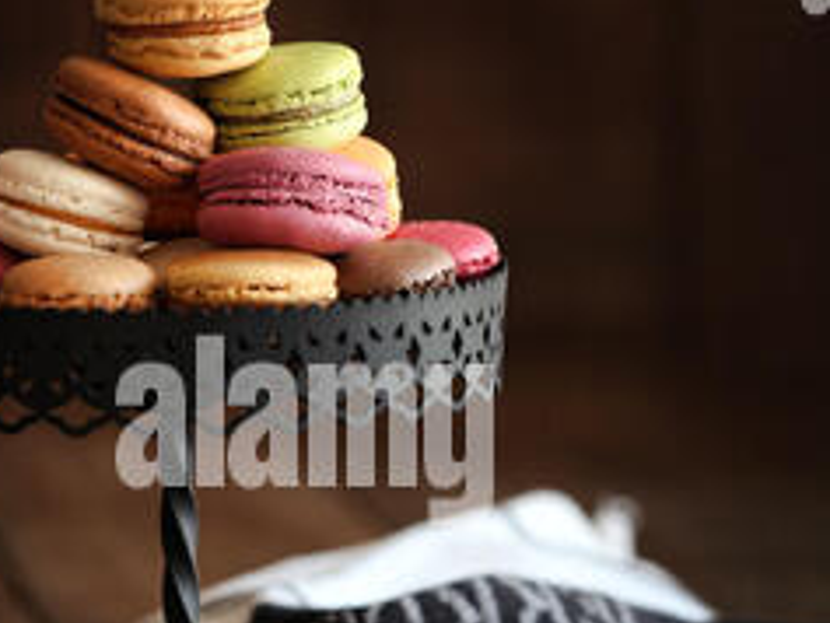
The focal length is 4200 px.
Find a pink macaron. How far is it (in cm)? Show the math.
Pixel: (292, 201)
Edge pixels: (201, 194), (386, 204)
Size in pixels = sqrt((386 - 201)^2 + (204 - 194)^2) = 185 px
True size ≈ 4.7 cm
Depth = focal length * true size / size in pixels = 4200 * 4.7 / 185 = 106.7 cm
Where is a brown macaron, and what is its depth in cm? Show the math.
Pixel: (187, 19)
Edge pixels: (99, 19), (264, 19)
Size in pixels = 264 - 99 = 165 px
True size ≈ 4.3 cm
Depth = focal length * true size / size in pixels = 4200 * 4.3 / 165 = 109.5 cm
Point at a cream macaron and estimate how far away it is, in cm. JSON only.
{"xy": [57, 208], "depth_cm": 108.1}
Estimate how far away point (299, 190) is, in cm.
107.4
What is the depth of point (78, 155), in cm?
111.1
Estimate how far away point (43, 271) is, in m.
1.062
